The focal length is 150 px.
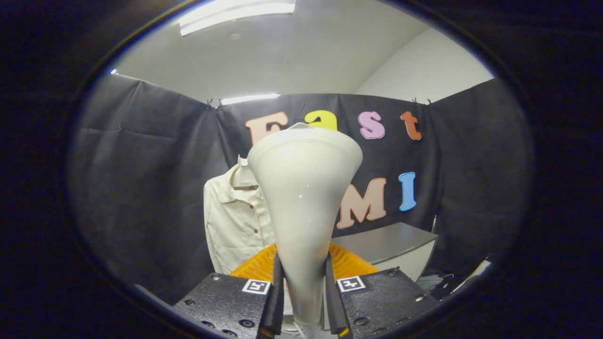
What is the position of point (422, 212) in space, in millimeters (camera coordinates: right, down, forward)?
(850, 324, 823)

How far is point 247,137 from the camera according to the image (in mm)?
880

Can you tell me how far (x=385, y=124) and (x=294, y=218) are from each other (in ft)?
3.422

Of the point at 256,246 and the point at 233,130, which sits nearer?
the point at 256,246

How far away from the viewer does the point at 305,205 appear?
9.3 cm

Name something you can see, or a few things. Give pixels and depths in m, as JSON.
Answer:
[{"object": "cream button-up shirt", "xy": [235, 221], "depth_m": 0.453}, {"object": "grey table", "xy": [395, 245], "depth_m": 0.459}, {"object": "cream garment steamer", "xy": [304, 197], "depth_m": 0.094}]

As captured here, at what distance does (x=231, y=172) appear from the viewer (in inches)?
19.50

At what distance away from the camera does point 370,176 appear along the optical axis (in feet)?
2.825

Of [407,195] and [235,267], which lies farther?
[407,195]

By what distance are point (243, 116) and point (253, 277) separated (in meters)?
1.052

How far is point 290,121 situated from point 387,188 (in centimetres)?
77.6

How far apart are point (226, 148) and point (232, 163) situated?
12.5cm

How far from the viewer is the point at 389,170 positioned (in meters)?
0.861

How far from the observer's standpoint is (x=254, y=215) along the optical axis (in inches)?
18.13

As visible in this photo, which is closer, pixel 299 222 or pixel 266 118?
pixel 299 222

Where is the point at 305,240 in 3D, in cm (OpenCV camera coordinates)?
(-0.1, 5.0, 9.1)

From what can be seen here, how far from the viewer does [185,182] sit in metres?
0.562

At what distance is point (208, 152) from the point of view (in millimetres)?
760
